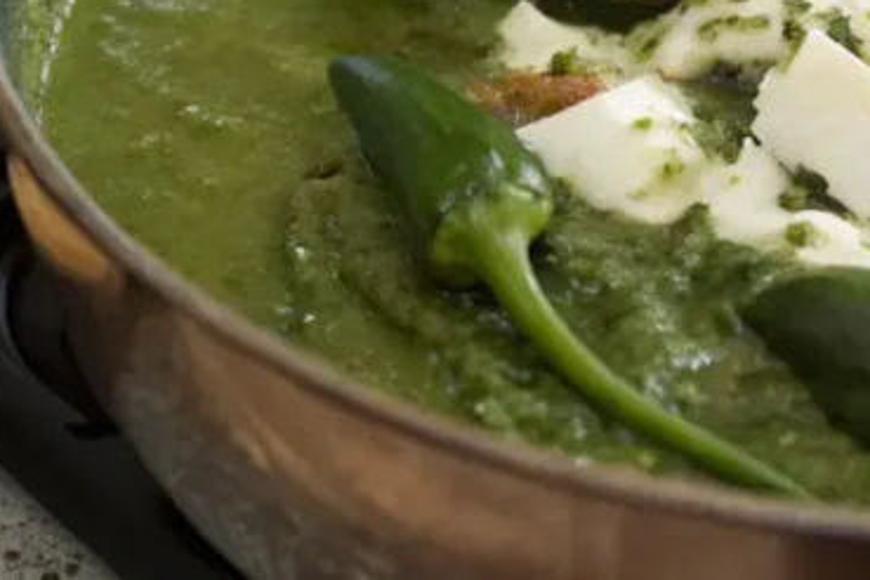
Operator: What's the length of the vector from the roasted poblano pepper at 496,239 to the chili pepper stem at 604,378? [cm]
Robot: 2.8 centimetres.
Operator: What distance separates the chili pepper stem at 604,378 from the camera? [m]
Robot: 0.518 metres.
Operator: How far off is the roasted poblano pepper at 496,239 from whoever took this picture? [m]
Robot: 0.537 metres.
